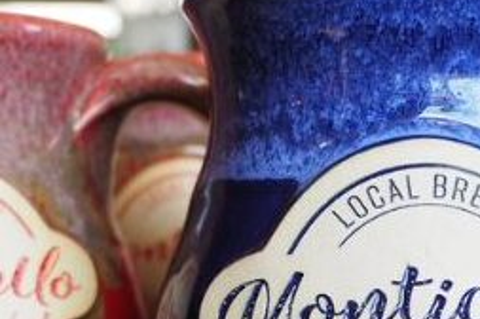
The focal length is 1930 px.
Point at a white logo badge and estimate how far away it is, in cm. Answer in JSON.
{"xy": [424, 318], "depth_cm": 36.0}
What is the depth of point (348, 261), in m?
0.36
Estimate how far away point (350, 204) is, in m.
0.37
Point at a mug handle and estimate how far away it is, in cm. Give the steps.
Location: (128, 93)
Edge pixels: (78, 145), (200, 54)
Apparent size = √((200 − 78)² + (145 − 54)²) = 152 px
Real size ≈ 3.5 cm
Depth = focal length × real size ÷ apparent size = 1930 × 3.5 ÷ 152 = 44.4 cm
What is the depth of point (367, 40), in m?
0.37
